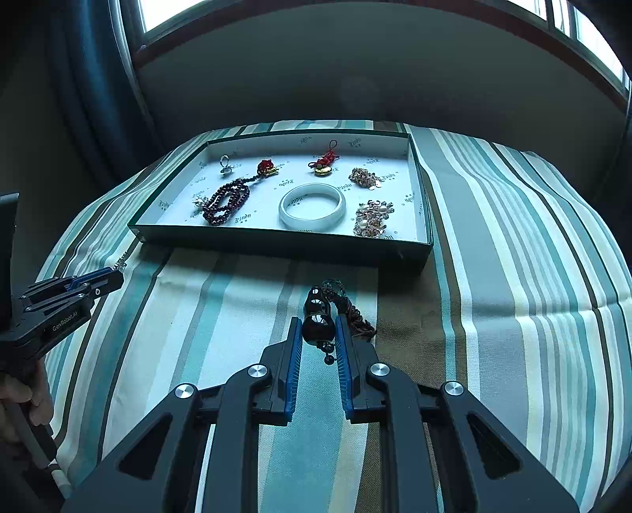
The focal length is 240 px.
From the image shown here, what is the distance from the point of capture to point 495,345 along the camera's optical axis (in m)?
0.14

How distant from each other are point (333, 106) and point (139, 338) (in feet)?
2.44

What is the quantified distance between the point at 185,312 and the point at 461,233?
0.27 m

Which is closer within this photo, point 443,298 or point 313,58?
point 443,298

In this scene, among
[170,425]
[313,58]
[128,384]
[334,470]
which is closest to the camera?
[170,425]

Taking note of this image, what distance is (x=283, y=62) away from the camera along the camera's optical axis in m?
0.52

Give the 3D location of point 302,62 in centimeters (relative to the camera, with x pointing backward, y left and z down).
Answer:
(-52.0, 5.3, -58.5)

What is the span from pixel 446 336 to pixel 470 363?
0.03 metres

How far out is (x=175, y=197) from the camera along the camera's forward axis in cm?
30.3

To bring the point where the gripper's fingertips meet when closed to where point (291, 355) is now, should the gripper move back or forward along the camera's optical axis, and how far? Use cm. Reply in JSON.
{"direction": "back", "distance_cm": 4.2}

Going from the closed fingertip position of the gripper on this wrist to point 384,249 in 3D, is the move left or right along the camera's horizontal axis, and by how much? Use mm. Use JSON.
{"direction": "right", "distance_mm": 45}

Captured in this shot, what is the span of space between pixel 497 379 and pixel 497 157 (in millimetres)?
425

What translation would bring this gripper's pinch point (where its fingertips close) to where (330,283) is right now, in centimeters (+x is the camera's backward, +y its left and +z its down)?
(-1.4, -0.4, -2.6)

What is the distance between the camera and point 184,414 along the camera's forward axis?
0.168 ft

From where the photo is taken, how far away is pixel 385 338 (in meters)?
0.16

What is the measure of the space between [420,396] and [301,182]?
0.874 feet

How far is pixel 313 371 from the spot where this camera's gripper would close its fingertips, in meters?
0.04

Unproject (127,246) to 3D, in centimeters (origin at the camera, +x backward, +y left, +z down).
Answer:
(-25.7, 26.7, -2.7)

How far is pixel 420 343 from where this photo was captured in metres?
0.15

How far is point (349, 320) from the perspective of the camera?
5.07 inches

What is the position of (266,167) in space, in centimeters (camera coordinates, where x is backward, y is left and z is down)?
(-29.5, 7.1, -12.8)

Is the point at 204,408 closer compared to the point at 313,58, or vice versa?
the point at 204,408

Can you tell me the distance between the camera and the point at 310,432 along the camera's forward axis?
0.409 ft

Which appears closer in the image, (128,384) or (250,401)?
(250,401)

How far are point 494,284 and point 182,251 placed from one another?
1.008ft

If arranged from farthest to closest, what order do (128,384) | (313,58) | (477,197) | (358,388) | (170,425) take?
1. (313,58)
2. (477,197)
3. (128,384)
4. (358,388)
5. (170,425)

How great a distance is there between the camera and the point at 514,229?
0.679ft
